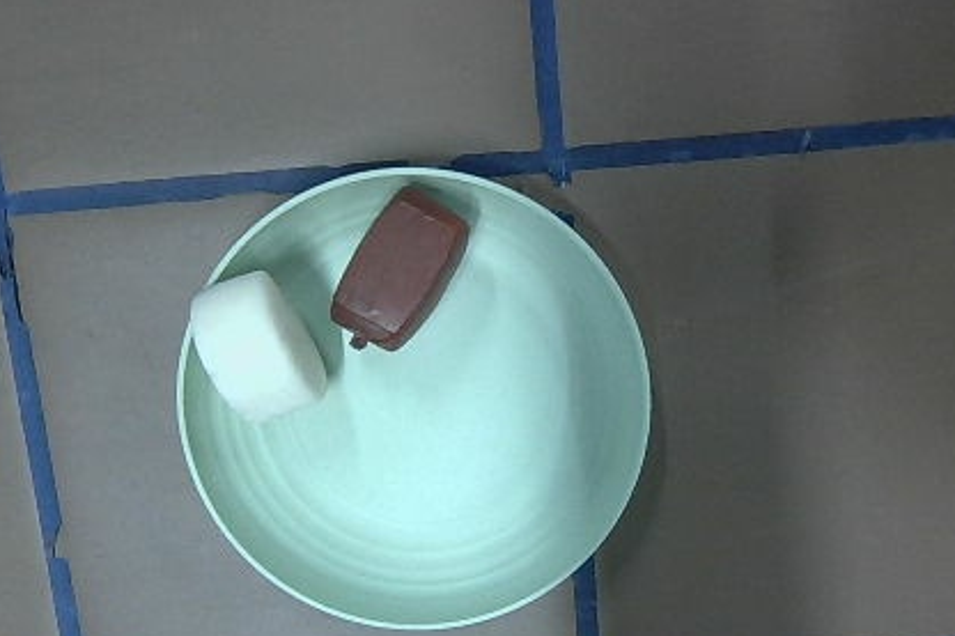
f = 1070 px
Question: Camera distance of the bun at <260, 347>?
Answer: 41.6cm

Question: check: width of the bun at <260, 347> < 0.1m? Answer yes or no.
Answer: yes

